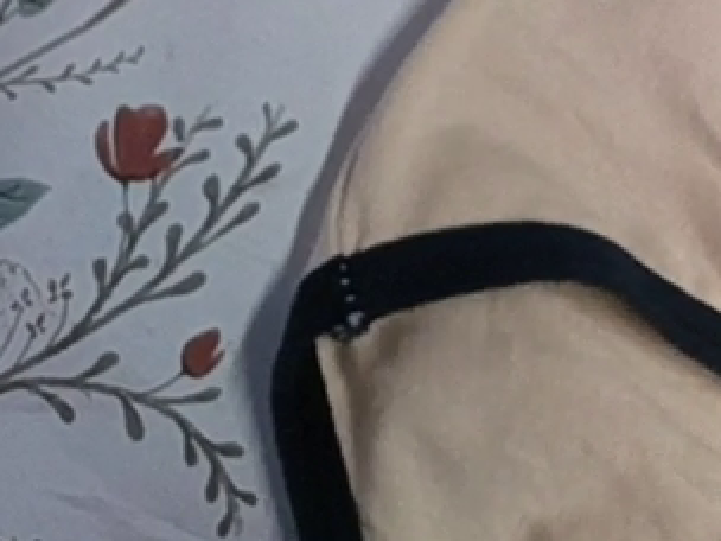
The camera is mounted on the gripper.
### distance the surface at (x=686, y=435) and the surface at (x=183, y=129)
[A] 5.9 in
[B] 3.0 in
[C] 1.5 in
B

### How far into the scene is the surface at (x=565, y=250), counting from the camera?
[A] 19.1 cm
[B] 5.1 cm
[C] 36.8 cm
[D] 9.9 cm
D

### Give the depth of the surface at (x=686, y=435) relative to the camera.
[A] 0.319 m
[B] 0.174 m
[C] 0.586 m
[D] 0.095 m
D

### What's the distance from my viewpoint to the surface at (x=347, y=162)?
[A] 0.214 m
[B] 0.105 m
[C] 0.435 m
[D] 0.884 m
B

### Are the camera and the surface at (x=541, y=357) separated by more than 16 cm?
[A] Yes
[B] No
B

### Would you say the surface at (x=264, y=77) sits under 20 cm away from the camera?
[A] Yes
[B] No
A

